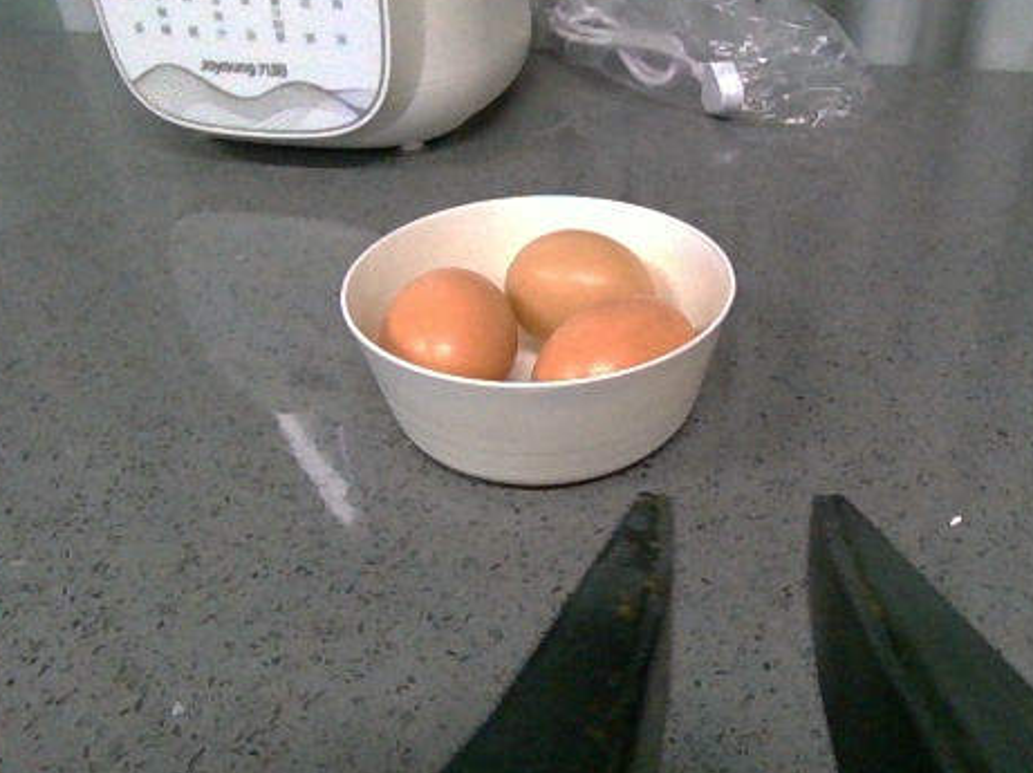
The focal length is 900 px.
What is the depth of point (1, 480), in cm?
25.8
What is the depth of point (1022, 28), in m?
0.66
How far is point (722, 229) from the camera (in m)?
0.42
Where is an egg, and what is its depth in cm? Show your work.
Location: (451, 323)
Edges: (391, 305), (517, 336)
Apparent span = √((517 − 391)² + (336 − 305)²) = 130 px
Real span ≈ 3.9 cm
Distance = focal length × real span ÷ apparent span = 900 × 3.9 ÷ 130 = 27.0 cm
